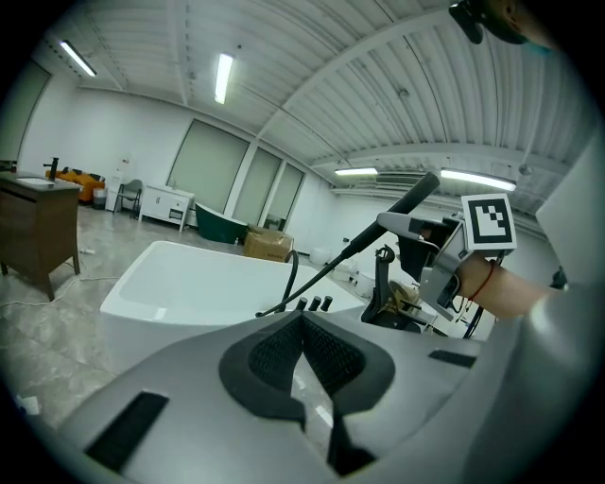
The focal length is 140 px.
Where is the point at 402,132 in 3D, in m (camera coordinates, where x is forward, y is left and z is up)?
(1.688, -1.608, 1.766)

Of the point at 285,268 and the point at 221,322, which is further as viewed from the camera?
the point at 285,268

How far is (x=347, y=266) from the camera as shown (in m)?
3.641

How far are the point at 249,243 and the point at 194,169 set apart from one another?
238.3 centimetres

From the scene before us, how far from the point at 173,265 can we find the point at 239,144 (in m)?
3.697

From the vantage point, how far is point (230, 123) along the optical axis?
8.603 ft

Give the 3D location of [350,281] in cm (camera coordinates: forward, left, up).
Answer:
(387.2, -135.8, -111.7)

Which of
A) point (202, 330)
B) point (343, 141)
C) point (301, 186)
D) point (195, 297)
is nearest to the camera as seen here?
point (202, 330)

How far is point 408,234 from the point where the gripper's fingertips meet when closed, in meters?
0.174

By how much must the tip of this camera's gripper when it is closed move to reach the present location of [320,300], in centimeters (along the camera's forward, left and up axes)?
(62.0, -9.1, -25.8)

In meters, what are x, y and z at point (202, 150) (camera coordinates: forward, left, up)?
(2.723, 2.434, 2.236)

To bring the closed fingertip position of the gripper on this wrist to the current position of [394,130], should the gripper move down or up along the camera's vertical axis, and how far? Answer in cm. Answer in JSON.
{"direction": "up", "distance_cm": 186.1}

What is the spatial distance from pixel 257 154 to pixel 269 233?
2.357m

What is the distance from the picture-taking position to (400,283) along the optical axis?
2.276 metres

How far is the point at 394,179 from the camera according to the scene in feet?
9.107

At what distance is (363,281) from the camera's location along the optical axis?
3.011 m

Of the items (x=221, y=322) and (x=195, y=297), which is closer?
(x=221, y=322)

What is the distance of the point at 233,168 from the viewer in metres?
3.297

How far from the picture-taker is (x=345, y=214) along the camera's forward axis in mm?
4645

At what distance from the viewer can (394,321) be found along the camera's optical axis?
3.787 ft

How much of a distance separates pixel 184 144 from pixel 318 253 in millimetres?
4707

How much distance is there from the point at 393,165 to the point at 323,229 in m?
3.168

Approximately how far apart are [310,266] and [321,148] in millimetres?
3184

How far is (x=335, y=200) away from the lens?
514.7 cm

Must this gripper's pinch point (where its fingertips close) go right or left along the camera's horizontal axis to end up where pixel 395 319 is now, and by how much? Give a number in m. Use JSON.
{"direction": "right", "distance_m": 0.945}

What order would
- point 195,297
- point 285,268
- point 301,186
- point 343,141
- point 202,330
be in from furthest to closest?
point 301,186 → point 343,141 → point 285,268 → point 195,297 → point 202,330

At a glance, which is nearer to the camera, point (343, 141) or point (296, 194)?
point (343, 141)
